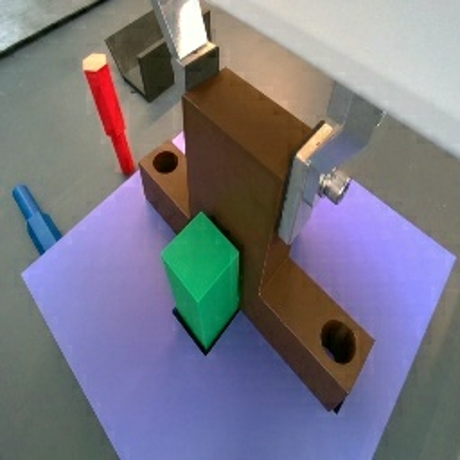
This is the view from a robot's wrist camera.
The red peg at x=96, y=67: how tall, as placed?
0.099 m
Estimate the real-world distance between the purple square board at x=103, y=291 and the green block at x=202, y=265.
0.093 m
